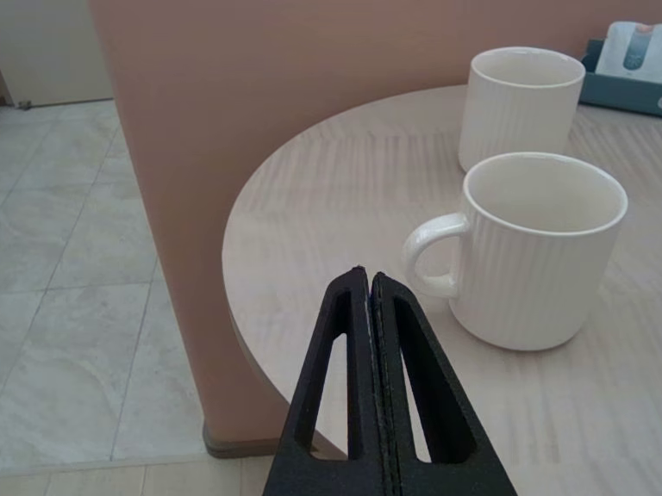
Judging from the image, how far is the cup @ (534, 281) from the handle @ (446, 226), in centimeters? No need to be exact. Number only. 6
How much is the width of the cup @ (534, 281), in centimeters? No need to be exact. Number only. 9
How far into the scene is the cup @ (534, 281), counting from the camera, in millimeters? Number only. 305
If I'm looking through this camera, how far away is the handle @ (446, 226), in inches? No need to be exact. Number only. 13
